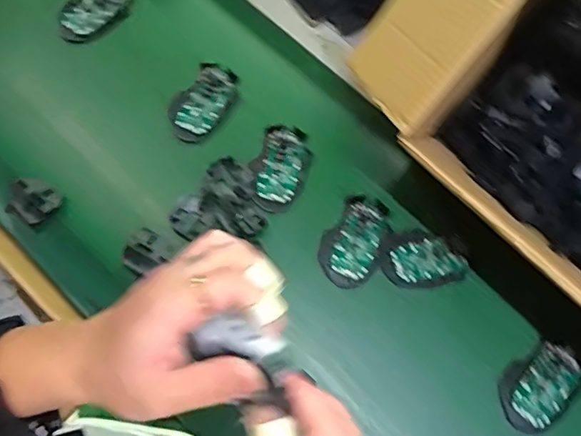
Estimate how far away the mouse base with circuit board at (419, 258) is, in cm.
67.4
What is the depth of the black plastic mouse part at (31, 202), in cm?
68.0
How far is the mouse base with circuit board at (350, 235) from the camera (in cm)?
67.1
